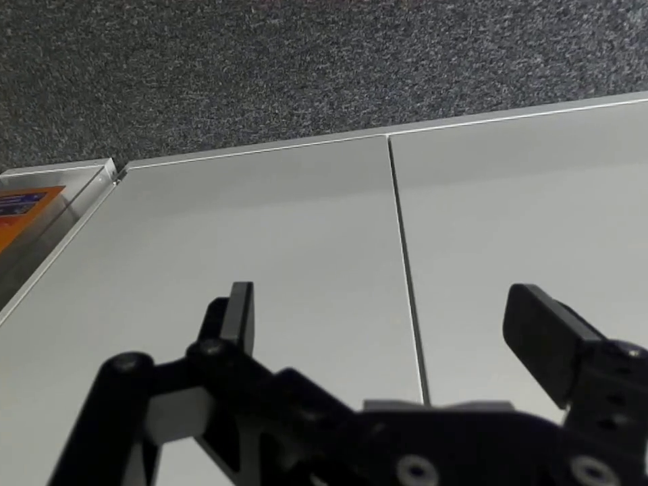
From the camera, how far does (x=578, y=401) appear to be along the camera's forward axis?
0.094 metres

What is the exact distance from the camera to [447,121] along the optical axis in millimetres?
1035

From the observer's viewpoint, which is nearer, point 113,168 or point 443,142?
point 443,142

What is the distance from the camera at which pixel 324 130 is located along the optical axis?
42.25 inches

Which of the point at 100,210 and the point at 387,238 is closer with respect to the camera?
the point at 387,238

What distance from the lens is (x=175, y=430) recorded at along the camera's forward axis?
10.6 centimetres

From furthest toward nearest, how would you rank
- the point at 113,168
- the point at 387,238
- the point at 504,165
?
the point at 113,168
the point at 504,165
the point at 387,238

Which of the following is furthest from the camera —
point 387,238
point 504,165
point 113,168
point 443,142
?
point 113,168

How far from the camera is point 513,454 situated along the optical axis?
0.261ft

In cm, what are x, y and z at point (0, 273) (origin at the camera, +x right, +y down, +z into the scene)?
(-58.3, 5.4, 78.8)

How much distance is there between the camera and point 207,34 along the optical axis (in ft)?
3.135

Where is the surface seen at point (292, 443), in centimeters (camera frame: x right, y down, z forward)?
(-0.6, 3.6, 8.2)

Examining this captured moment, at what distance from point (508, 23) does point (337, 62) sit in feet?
1.101

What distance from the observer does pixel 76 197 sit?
3.276 ft

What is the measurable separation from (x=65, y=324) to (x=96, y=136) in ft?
1.992

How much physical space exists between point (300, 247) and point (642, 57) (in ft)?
2.587

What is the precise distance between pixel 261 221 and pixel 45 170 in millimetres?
695

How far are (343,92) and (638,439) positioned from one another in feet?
3.296

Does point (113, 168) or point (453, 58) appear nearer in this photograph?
point (453, 58)

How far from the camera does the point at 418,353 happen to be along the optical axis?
53.4cm

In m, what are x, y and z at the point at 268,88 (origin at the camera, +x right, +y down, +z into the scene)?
(-0.125, -0.343, 1.019)

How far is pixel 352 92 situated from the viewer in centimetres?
102.0

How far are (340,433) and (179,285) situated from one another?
661 millimetres
